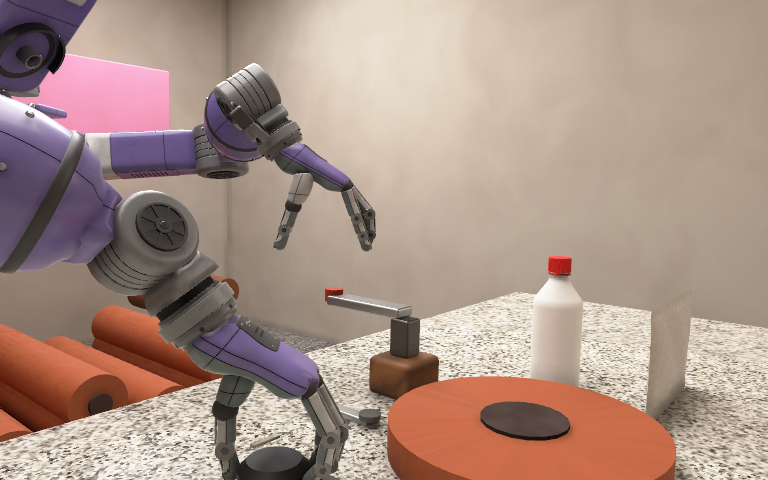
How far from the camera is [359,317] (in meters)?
3.446

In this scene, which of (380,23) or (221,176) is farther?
(380,23)

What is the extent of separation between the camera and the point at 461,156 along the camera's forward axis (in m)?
2.934

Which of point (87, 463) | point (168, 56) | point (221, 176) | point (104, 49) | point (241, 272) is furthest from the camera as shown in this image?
point (241, 272)

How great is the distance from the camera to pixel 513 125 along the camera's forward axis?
9.004 ft

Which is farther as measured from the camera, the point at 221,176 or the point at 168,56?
the point at 168,56

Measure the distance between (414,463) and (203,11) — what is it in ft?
13.202

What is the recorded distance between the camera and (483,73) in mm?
2827

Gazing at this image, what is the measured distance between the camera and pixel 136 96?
290.2 cm

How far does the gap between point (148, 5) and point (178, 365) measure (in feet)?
8.231

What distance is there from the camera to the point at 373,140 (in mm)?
3292

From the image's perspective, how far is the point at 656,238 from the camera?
7.798ft

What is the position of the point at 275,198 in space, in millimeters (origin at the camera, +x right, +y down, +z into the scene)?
(-719, -275, 3856)

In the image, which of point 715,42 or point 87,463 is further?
point 715,42

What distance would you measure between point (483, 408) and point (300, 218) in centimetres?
317.7

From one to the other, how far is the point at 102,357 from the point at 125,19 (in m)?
2.254

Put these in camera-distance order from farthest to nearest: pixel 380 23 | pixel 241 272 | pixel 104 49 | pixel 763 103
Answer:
pixel 241 272 → pixel 104 49 → pixel 380 23 → pixel 763 103

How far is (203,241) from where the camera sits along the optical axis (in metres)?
4.065

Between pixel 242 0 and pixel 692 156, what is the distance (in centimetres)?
302.5

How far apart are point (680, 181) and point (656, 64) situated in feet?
1.577

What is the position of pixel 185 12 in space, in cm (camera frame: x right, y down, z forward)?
(-130.6, -149.6, 382.5)

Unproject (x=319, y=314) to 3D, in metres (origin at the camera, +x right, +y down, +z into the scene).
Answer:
(-0.406, 0.469, 3.660)

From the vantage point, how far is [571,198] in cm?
259.0
